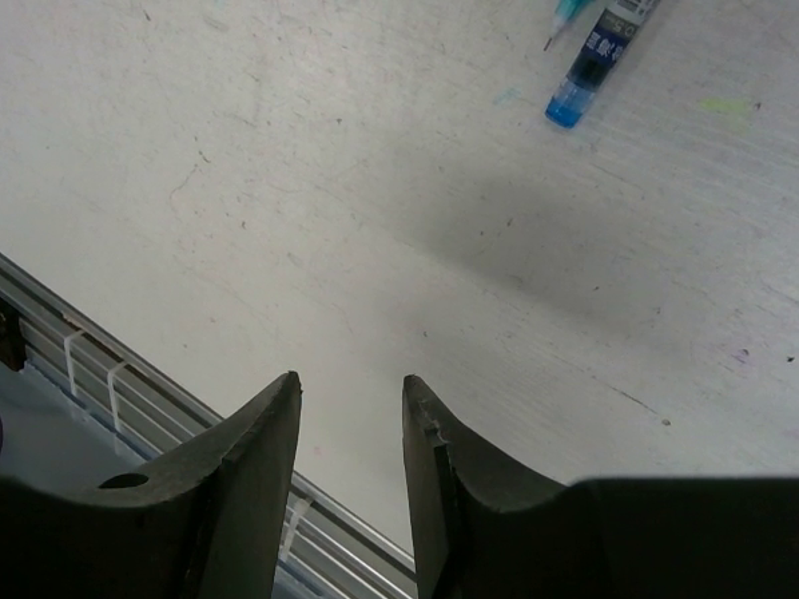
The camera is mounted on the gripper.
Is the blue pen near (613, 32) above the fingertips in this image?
Yes.

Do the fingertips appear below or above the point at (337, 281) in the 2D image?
In the 2D image, the fingertips are below the point at (337, 281).

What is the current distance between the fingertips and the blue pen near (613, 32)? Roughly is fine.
I'd put it at 113 mm.

